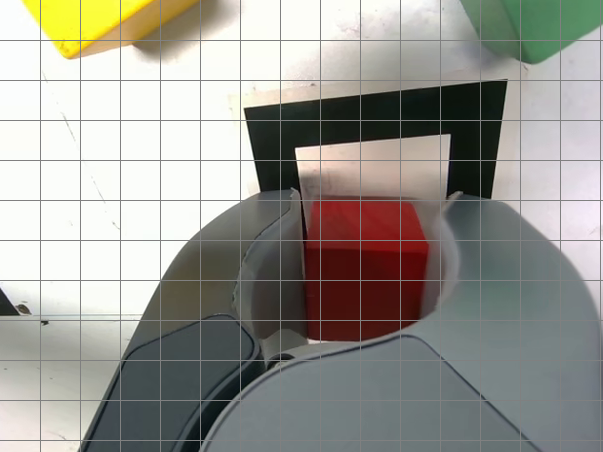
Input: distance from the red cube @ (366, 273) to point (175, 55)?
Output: 0.107 metres
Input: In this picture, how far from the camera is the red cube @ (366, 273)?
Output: 0.124 metres
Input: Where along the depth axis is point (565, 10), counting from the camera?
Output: 0.090 metres
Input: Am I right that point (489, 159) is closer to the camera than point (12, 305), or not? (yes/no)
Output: yes
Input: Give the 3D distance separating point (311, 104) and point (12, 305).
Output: 0.221 metres
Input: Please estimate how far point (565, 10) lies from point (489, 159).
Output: 0.066 metres
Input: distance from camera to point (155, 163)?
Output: 0.166 metres
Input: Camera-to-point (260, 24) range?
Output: 0.134 metres
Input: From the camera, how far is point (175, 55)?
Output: 0.142 metres
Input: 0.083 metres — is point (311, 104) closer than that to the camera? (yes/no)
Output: no
